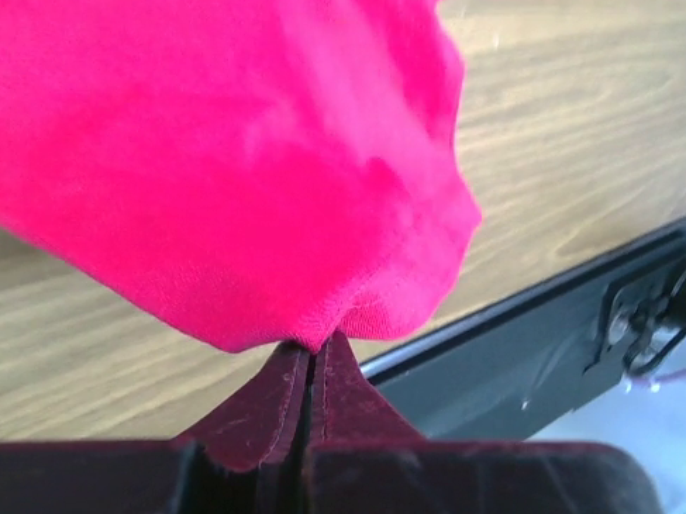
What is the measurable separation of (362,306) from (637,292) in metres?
0.344

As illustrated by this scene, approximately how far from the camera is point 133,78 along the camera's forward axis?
0.538 feet

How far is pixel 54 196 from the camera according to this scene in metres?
0.161

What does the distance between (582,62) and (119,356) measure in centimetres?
26.2

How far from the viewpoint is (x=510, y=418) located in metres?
0.387

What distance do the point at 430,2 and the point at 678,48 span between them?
21.0 centimetres

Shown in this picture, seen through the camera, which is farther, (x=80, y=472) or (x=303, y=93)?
(x=303, y=93)

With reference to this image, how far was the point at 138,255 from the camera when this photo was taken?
170mm

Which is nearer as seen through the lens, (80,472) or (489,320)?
(80,472)

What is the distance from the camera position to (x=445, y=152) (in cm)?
24.0

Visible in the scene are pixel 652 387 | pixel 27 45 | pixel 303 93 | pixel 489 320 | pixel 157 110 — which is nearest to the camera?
pixel 27 45

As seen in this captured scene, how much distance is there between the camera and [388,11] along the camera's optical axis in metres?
0.203

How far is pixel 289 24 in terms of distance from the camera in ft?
0.602

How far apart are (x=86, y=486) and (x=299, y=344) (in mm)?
96

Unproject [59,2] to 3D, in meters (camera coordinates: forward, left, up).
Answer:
(0.148, 0.076, 0.068)

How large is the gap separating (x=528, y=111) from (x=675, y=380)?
0.422 meters

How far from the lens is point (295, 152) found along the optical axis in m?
0.195

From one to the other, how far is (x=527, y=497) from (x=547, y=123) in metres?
0.287

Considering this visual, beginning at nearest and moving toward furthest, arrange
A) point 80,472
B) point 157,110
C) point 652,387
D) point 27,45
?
point 80,472
point 27,45
point 157,110
point 652,387

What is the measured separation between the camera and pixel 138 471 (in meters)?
0.032

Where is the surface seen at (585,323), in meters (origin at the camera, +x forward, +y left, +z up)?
(0.399, -0.176, -0.048)

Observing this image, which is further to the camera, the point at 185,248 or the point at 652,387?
the point at 652,387

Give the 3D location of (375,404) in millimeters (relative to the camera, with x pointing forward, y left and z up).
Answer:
(90, -5, -24)
